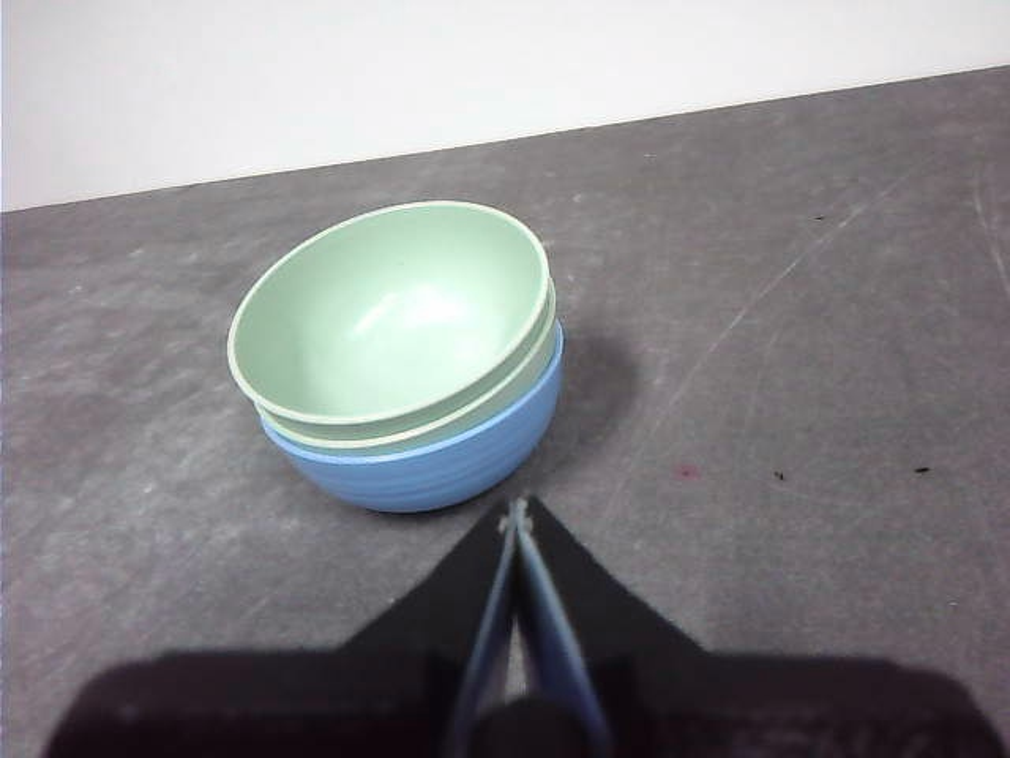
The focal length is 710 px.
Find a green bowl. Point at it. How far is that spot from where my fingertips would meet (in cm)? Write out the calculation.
Where the fingertips would meet: at (516, 514), depth ≈ 13.4 cm
Green bowl: at (398, 315), depth ≈ 37.3 cm
Ahead = object depth − fingertip depth = 37.3 − 13.4 = 23.9 cm
Right of the fingertips ≈ -6.2 cm
Down from the fingertips ≈ -5.8 cm
Distance = √(ahead² + right² + down²) = √(23.9² + (-6.2)² + (-5.8)²) = 25.4 cm
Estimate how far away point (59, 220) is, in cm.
81.2
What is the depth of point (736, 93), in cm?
67.9
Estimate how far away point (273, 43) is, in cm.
70.9
